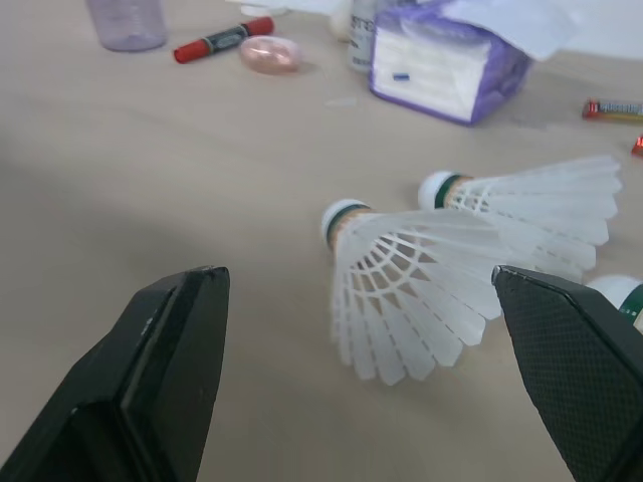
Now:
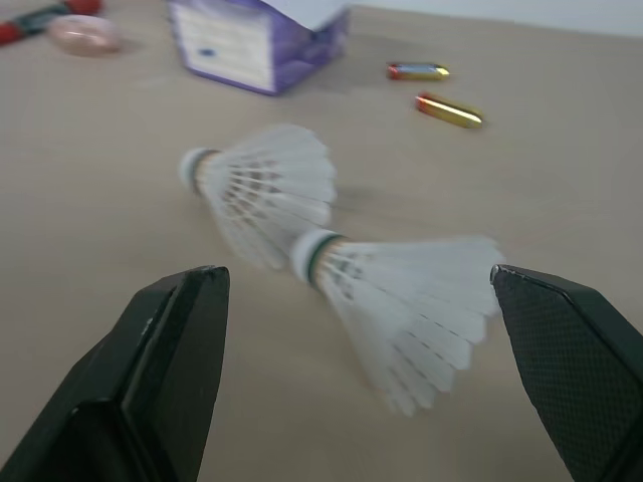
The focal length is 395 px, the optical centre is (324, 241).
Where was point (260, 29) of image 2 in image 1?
[475, 57]
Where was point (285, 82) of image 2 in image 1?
[482, 112]
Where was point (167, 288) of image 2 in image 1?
on the gripper
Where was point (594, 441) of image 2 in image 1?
on the gripper
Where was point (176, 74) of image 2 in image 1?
[358, 96]
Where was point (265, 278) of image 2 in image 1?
hidden
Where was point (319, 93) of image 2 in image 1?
[516, 128]
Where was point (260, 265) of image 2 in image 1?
hidden
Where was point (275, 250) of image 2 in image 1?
hidden
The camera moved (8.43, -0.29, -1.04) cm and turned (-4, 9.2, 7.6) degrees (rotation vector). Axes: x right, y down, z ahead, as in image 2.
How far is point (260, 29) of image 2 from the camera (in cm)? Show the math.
Match in image 1: (475, 57)
Lens distortion: small
With the camera's turn undone = (475, 57) rotated by (4, -9.2, -7.6) degrees = (383, 17)
Shift in x = 383 - 260 = 123 px
Pixels from centre = 383 - 324 = 59 px
Depth = (focal length · move right - pixels from centre · move ahead) / shift = (395 · 8.43 - 59 · (-1.04)) / 123 = (3329.85 - (-61.36)) / 123 = 3391.21 / 123 = 27.6 cm
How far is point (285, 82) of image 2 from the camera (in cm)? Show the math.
Match in image 1: (482, 112)
Lens distortion: small
With the camera's turn undone = (482, 112) rotated by (4, -9.2, -7.6) degrees = (396, 72)
Shift in x = 396 - 285 = 111 px
Pixels from centre = 396 - 324 = 72 px
Depth = (focal length · move right - pixels from centre · move ahead) / shift = (395 · 8.43 - 72 · (-1.04)) / 111 = (3329.85 - (-74.88)) / 111 = 3404.73 / 111 = 30.7 cm
